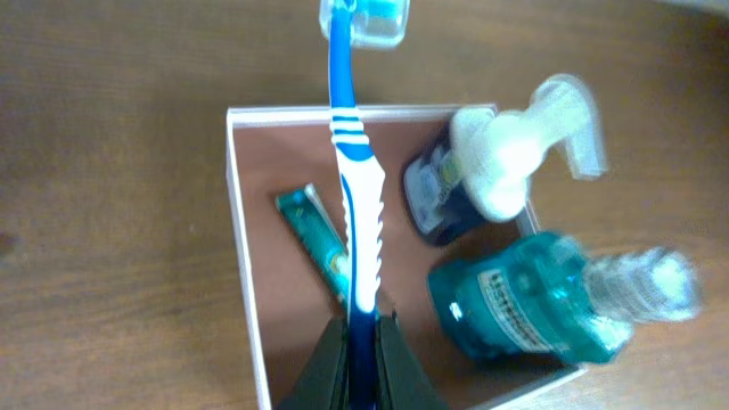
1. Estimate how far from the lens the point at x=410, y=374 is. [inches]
2.5 in.
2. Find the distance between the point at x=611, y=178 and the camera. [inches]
17.2 in.
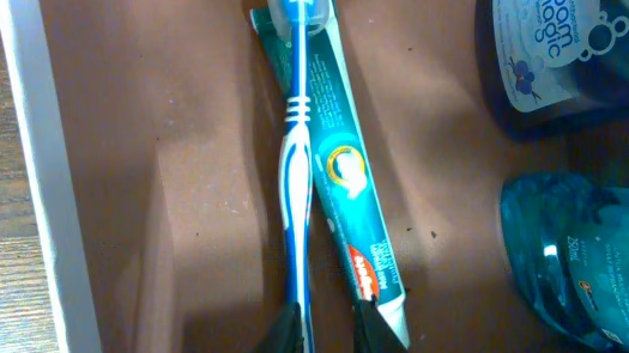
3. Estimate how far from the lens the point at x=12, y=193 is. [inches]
5.8 in.
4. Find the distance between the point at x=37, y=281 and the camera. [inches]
5.9 in.
